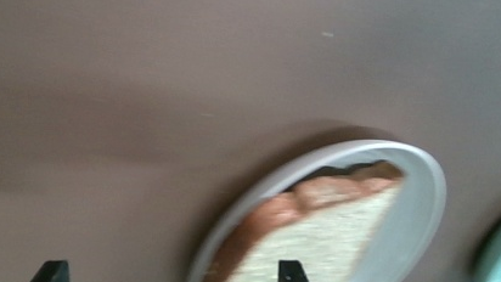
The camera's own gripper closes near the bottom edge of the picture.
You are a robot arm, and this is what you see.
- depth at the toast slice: 28.6 cm.
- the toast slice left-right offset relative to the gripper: 8.0 cm to the right.
